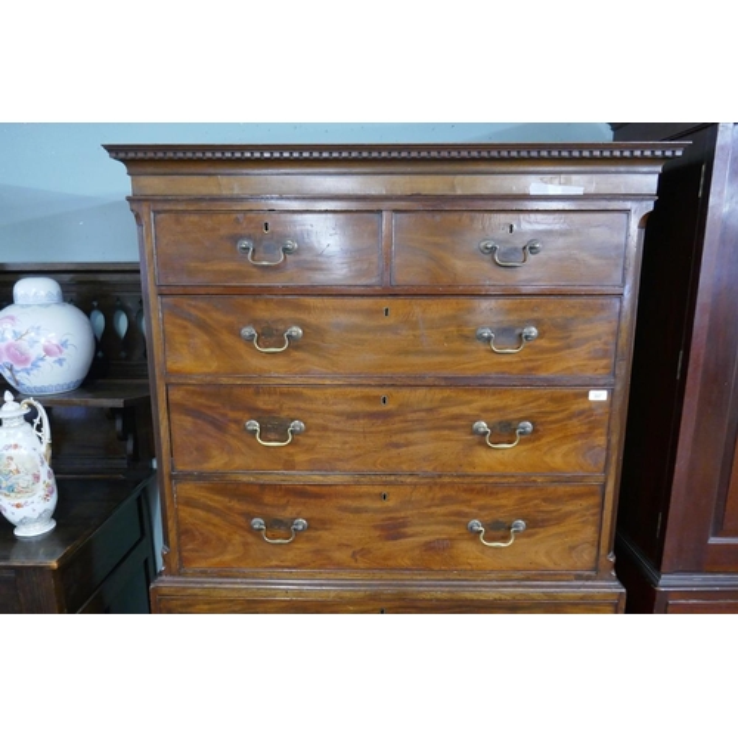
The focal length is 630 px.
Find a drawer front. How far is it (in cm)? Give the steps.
Location: (387, 337)
Edge pixels: (166, 337), (613, 337)
Span in the image = 613 - 166 = 447 px
Real span ≈ 93.6 cm
Depth = focal length × real span / span in the image = 630 × 93.6 / 447 = 131.9 cm
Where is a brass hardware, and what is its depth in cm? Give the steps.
Location: (523, 338)
Edge pixels: (477, 340), (538, 335)
Span in the image = √((538 - 477)² + (340 - 335)²) = 61 px
Real span ≈ 12.5 cm
Depth = focal length × real span / span in the image = 630 × 12.5 / 61 = 129.1 cm
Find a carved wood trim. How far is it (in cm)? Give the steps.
Location: (383, 151)
Edge pixels: (108, 151), (684, 146)
Span in the image = √((684 - 108)² + (151 - 146)²) = 576 px
Real span ≈ 112.6 cm
Depth = focal length × real span / span in the image = 630 × 112.6 / 576 = 123.2 cm
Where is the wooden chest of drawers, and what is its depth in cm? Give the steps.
Location: (390, 371)
Edge pixels: (160, 424), (633, 313)
Span in the image = √((633 - 160)² + (424 - 313)²) = 486 px
Real span ≈ 102.7 cm
Depth = focal length × real span / span in the image = 630 × 102.7 / 486 = 133.1 cm
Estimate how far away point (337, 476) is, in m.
1.38
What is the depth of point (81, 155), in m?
1.74
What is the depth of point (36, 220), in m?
1.78
